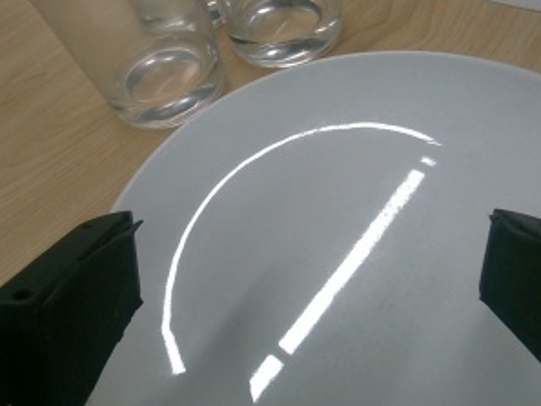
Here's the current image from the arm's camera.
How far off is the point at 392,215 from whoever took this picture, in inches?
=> About 5.8in.
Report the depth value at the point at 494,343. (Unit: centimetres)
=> Approximately 11.9cm.
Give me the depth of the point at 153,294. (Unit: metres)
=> 0.141m or so.
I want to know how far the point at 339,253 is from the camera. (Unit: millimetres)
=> Estimated at 143mm.
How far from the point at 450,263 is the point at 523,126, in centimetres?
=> They're about 6.2cm apart.
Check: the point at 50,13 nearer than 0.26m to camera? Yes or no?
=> yes
